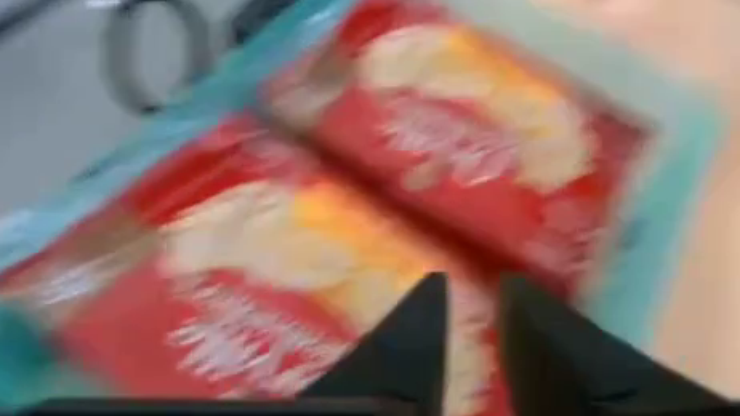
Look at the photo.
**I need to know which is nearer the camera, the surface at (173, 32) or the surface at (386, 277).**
the surface at (386, 277)

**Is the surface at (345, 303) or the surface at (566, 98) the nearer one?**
the surface at (345, 303)

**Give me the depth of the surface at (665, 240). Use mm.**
205 millimeters

